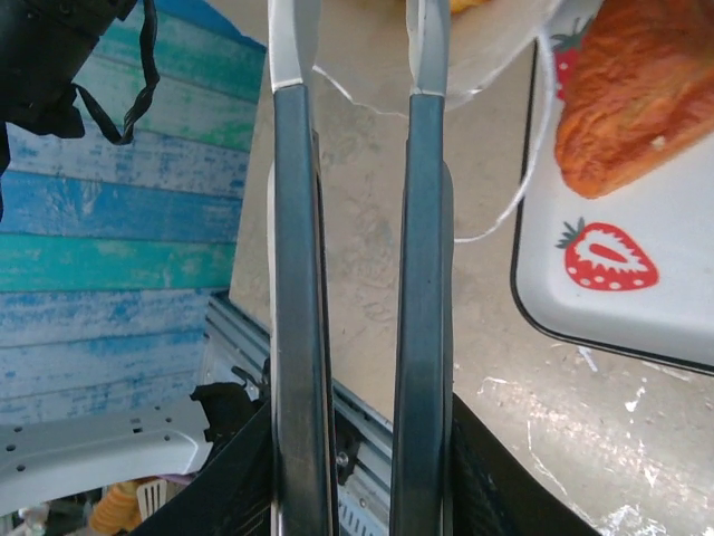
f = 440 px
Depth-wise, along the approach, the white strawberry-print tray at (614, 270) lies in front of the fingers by 0.191 m.
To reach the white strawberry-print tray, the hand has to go right.
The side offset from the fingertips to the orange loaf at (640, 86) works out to 0.158 m right.
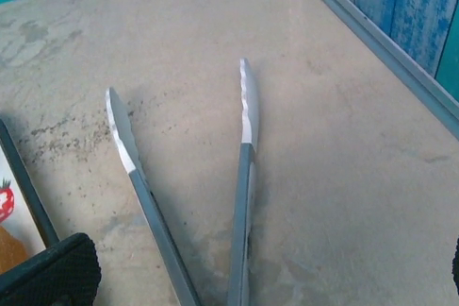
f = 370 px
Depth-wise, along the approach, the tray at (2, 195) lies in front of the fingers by 0.141 m.
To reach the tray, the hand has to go left.
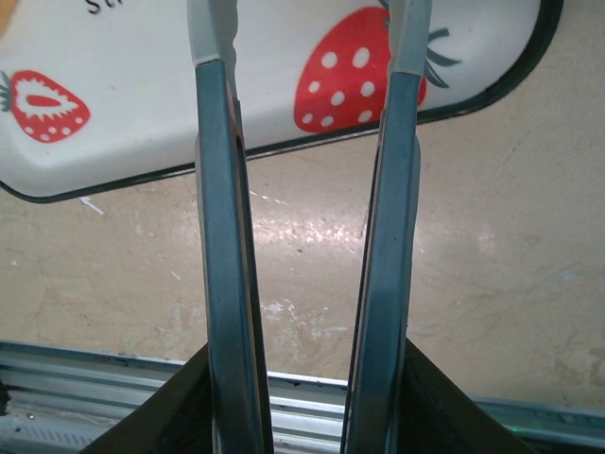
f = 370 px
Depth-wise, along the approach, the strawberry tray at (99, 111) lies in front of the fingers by 0.171 m.
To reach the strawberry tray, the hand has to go left.
